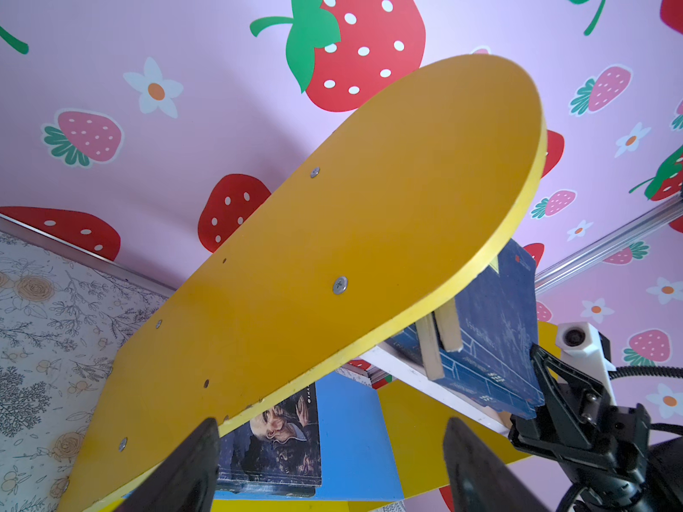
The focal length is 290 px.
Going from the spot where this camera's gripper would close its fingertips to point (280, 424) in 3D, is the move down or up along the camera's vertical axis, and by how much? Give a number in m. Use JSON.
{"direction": "down", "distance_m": 0.143}

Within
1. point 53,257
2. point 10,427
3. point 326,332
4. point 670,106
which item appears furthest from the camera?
point 670,106

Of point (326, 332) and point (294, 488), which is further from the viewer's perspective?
point (294, 488)

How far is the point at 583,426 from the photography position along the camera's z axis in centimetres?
24.2

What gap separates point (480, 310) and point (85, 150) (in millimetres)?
515

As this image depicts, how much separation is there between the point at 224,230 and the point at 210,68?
0.788ft

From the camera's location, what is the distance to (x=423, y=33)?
395 mm

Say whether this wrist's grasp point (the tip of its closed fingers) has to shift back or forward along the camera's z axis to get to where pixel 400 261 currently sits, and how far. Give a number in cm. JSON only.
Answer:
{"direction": "forward", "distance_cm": 5.3}

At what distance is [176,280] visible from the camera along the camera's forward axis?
0.565 metres

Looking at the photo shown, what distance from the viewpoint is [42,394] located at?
0.326 meters

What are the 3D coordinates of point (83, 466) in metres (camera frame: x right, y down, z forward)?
(-0.284, 0.216, 0.296)

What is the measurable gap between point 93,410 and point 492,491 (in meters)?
0.480

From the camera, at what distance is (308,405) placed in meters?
0.400

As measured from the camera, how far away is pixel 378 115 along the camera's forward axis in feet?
0.760

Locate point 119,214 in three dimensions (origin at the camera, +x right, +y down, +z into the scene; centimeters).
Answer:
(-35.7, -6.2, 45.4)

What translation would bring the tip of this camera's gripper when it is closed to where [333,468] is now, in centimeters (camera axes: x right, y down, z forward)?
(-0.9, 25.7, 34.3)

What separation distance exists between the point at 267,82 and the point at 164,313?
0.312 meters

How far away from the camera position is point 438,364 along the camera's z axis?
0.528ft

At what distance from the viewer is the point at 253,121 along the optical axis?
1.365 ft

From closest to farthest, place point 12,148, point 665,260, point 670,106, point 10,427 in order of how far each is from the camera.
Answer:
point 10,427 → point 12,148 → point 670,106 → point 665,260

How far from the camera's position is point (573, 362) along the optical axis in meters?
0.318

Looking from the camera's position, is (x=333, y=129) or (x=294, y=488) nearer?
(x=294, y=488)

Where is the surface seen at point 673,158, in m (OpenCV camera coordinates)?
(0.710, -0.195, 0.644)

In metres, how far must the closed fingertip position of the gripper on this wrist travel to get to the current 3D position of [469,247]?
0.088

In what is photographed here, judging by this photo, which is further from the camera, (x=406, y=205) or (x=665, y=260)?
(x=665, y=260)

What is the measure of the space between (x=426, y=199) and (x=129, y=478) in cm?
29.8

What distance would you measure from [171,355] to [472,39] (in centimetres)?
52.8
